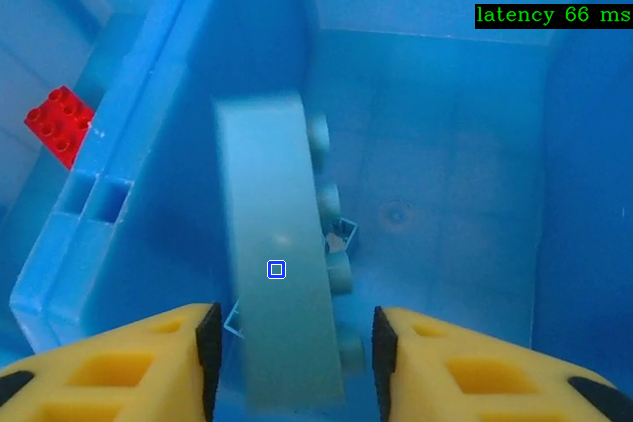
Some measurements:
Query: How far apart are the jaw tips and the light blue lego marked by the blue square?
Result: 0.8 inches.
